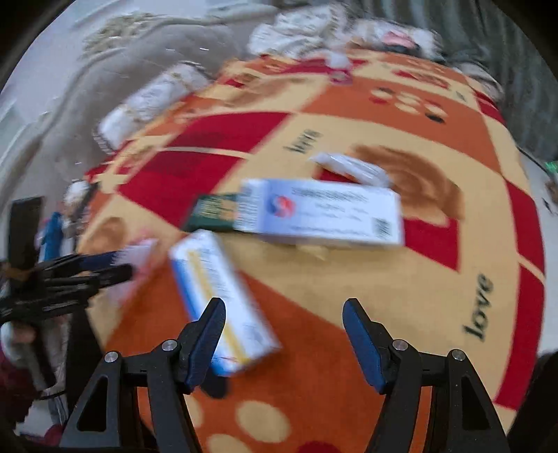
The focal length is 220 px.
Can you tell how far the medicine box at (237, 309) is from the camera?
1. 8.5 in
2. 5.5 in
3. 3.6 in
2
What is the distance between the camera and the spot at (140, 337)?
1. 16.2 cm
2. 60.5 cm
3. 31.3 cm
1
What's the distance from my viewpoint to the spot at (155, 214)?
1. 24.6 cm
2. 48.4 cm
1
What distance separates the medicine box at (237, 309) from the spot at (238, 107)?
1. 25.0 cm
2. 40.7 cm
2
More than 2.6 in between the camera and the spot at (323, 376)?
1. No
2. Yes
2
